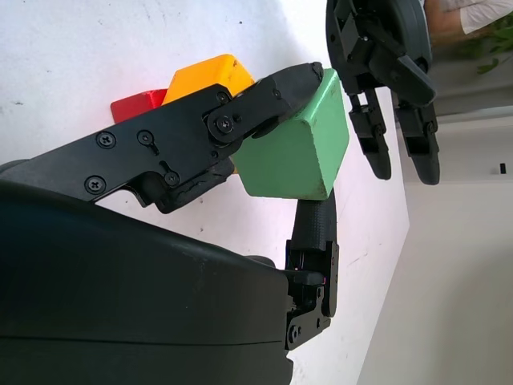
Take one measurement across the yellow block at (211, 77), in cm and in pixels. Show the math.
Physical span ≈ 4.7 cm
Edge pixels: (171, 82), (248, 73)
Apparent span = √((248 - 171)² + (82 - 73)²) = 78 px
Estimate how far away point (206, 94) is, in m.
0.089
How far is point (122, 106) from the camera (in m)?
0.198
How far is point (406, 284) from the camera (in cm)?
80.9
